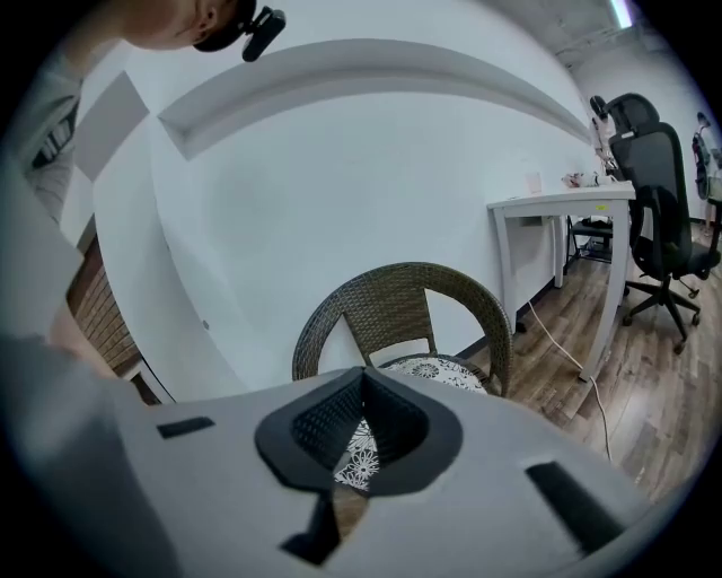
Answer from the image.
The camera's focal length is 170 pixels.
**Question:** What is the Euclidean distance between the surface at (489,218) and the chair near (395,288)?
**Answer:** 23.9 inches

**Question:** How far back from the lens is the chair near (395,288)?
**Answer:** 21.7 inches

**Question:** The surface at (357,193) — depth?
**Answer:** 21.5 inches

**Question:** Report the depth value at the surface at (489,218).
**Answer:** 26.5 inches

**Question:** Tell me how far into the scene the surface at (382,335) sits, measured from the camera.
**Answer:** 22.1 inches

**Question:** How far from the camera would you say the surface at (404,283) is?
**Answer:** 21.3 inches

